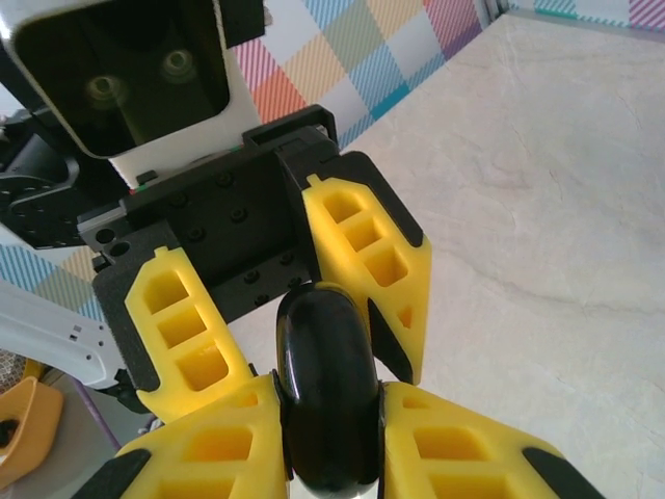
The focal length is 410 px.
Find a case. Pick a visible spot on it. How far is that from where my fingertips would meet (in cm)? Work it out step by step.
Where the fingertips would meet: at (334, 405), depth ≈ 9.3 cm
Case: at (326, 359), depth ≈ 7.9 cm
Forward = object depth - fingertip depth = 7.9 - 9.3 = -1.4 cm
Right of the fingertips ≈ -0.2 cm
Down from the fingertips ≈ -1.4 cm
Total distance = √(forward² + right² + down²) = √((-1.4)² + (-0.2)² + (-1.4)²) = 2.0 cm
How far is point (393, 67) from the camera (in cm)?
74.6
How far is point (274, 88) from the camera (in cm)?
68.6
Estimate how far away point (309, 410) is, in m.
0.076
